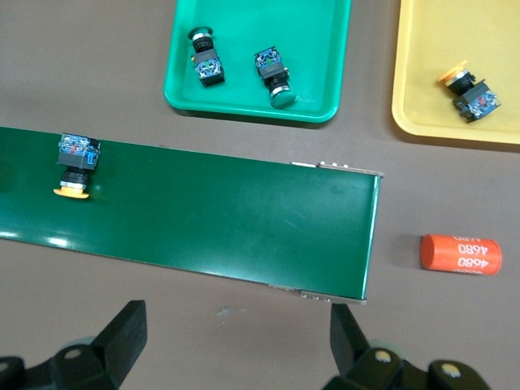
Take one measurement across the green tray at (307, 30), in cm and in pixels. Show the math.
Actual size: about 25.2 cm
Edge pixels: (170, 45), (343, 62)
Apparent size = sqrt((343 - 170)^2 + (62 - 45)^2) = 174 px
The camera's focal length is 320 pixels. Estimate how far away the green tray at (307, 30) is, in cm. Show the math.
Depth = focal length * actual size / apparent size = 320 * 25.2 / 174 = 46.3 cm
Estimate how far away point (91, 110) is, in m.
0.494
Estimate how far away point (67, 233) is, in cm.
41.0
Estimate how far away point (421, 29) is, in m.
0.448
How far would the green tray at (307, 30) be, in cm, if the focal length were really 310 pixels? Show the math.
Depth = focal length * actual size / apparent size = 310 * 25.2 / 174 = 44.9 cm
